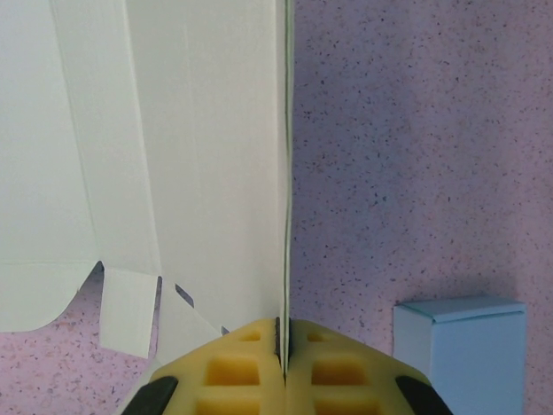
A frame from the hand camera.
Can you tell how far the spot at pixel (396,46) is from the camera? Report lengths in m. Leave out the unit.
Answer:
0.296
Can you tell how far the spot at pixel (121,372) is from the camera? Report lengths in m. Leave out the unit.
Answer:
0.241
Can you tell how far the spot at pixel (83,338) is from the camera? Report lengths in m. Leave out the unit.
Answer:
0.233
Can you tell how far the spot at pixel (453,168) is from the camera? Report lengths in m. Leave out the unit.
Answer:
0.318
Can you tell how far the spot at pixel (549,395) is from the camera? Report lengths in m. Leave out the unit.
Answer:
0.366
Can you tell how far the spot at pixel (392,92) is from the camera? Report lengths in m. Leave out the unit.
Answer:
0.297
